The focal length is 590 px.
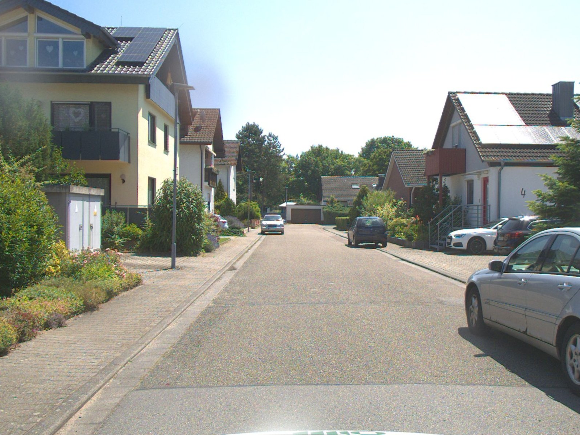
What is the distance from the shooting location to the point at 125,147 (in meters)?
23.8

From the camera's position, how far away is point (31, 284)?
31.1ft

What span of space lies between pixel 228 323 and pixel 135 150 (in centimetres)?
1724

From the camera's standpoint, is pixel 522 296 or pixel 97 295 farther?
pixel 97 295

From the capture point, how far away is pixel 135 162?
24.2 meters

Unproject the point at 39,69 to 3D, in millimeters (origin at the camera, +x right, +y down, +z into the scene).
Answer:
(-9864, -5552, 23369)

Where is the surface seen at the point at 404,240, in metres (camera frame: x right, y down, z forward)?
(5.70, 1.11, 29.02)

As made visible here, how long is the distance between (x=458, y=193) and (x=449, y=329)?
901 inches

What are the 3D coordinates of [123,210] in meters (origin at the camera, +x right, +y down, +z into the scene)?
(-6.27, -0.27, 22.24)

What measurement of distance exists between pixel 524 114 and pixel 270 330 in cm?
2374

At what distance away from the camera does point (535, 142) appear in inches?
991

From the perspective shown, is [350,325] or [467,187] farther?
[467,187]

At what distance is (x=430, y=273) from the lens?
15762mm

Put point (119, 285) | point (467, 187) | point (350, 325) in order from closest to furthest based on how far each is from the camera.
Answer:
point (350, 325), point (119, 285), point (467, 187)

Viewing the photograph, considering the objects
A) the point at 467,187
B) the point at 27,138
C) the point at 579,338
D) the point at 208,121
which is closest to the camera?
the point at 579,338

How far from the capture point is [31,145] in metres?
17.2

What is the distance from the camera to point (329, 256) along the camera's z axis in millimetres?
20745

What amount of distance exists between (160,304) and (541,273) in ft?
20.6

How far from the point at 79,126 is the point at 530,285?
2196 cm

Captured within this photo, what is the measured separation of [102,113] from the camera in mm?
24185

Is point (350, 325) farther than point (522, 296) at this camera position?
Yes

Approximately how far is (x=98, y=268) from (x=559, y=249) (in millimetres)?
8157

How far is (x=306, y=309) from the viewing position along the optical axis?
9.41 metres
